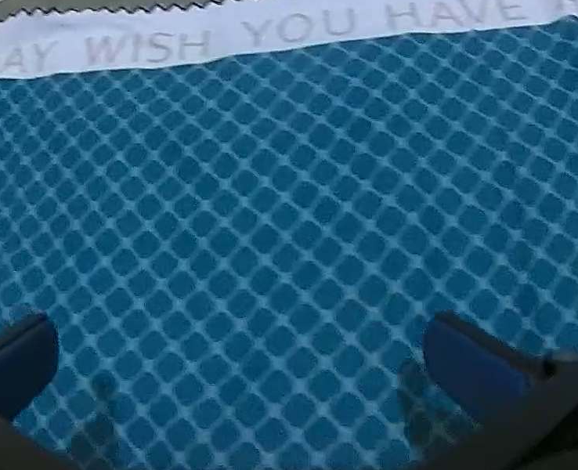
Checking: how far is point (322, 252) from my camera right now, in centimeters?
21.0 centimeters.
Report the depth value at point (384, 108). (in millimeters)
229 millimeters.
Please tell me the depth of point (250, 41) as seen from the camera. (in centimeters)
25.9 centimeters.
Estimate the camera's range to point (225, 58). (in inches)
10.1 inches.
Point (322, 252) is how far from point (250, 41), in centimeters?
11.2 centimeters.
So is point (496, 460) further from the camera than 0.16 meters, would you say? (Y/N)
N.
